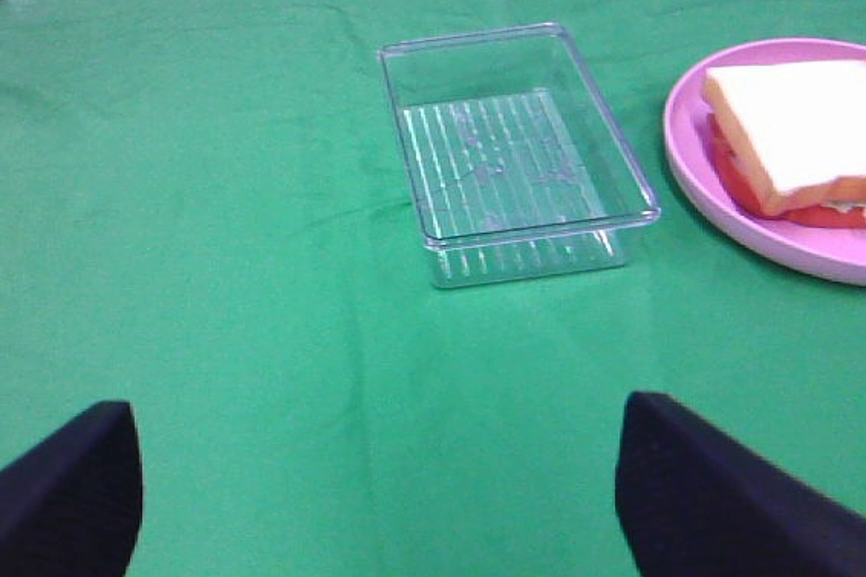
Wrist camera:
[request] Distance of the sandwich from the gripper fingertips in m? Just the number.
[reply] 0.424
[request] Current distance from fingertips to the tray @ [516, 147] in m? Just the number.
[reply] 0.428
